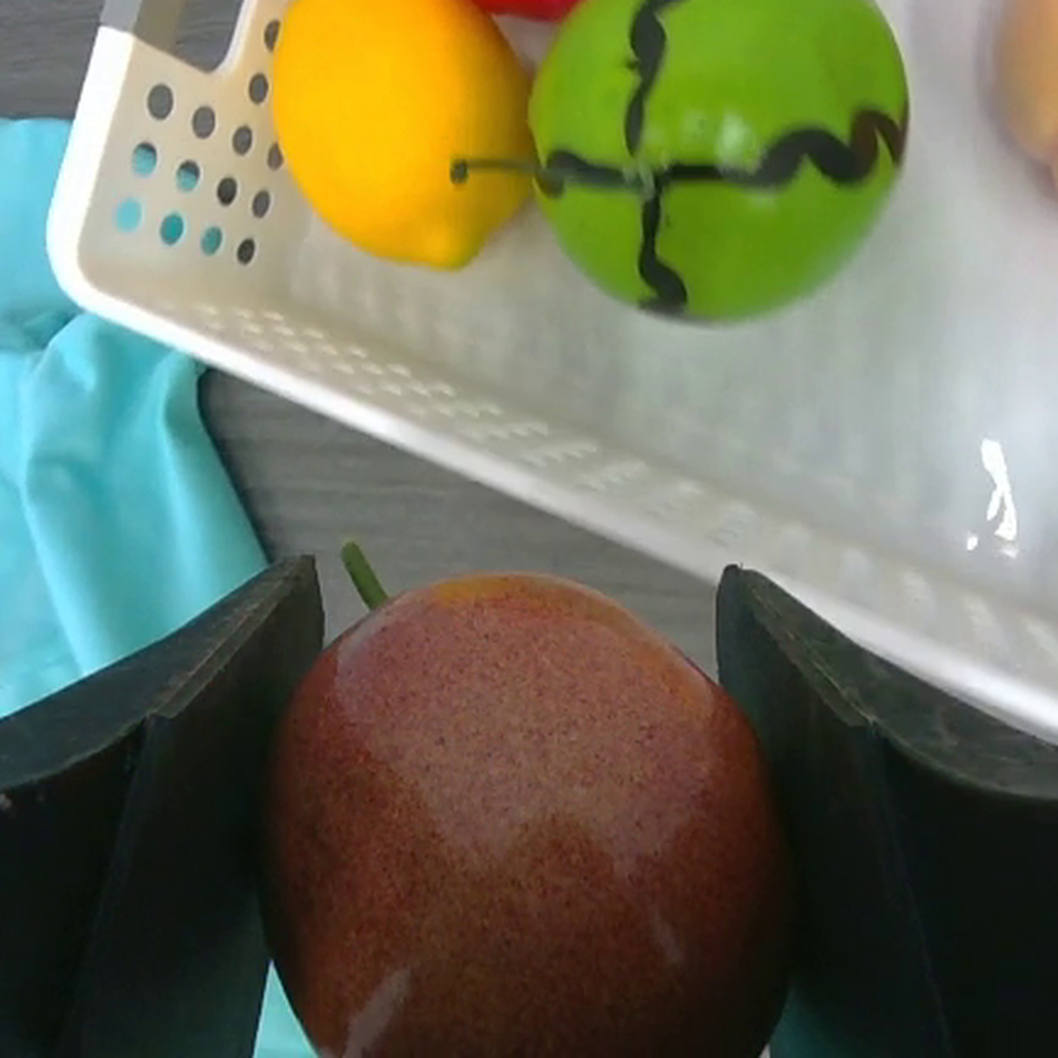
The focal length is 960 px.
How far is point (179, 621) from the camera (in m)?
0.285
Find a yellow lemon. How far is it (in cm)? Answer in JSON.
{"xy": [399, 81], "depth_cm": 22.5}
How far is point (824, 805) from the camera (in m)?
0.094
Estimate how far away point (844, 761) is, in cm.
8.8
